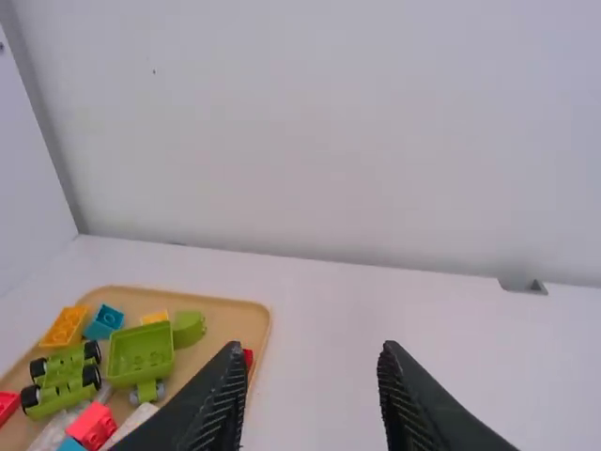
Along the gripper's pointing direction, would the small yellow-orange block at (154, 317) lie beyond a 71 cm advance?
no
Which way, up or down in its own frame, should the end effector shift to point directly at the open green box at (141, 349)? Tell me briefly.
Move down.
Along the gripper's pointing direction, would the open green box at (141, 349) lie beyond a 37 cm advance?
no
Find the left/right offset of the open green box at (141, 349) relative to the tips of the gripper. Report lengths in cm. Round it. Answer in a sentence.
The lateral offset of the open green box at (141, 349) from the gripper fingertips is 19 cm to the left.
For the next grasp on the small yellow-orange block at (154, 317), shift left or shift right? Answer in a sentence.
The side of the gripper that the small yellow-orange block at (154, 317) is on is the left.
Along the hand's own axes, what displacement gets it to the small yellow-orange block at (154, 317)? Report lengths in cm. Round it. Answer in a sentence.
It's 19 cm to the left, 23 cm down and 29 cm forward.
